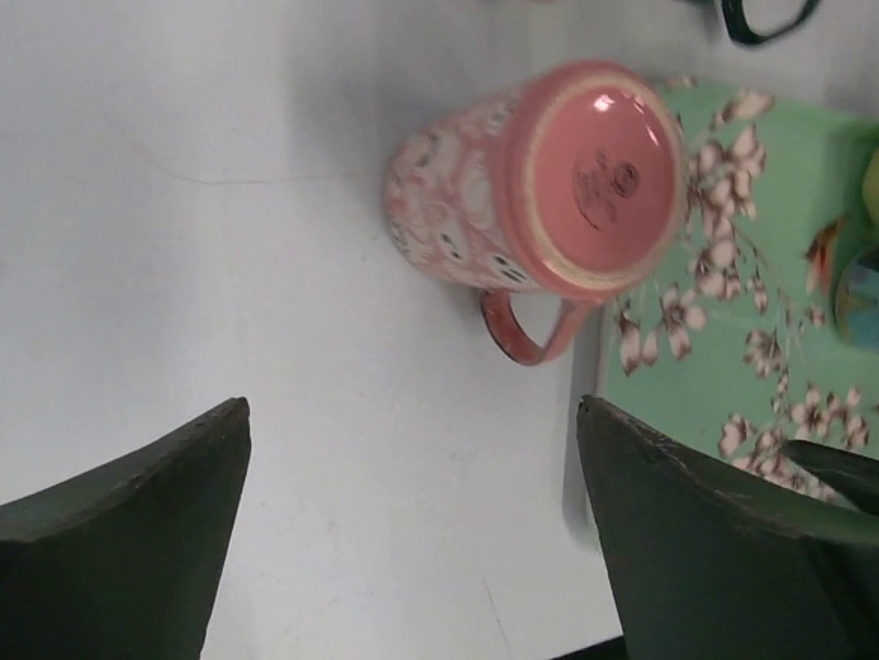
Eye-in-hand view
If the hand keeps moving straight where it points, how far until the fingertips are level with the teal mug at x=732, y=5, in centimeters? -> About 29 cm
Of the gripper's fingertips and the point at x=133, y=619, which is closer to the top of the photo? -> The gripper's fingertips
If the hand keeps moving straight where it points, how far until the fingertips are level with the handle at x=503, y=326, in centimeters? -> About 13 cm
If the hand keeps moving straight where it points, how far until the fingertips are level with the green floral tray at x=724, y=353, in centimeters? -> About 17 cm
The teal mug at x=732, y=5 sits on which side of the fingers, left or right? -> Right
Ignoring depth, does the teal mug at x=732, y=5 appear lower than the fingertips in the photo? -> No
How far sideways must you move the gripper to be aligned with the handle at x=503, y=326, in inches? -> Right by 2 in
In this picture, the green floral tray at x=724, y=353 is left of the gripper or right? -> Right
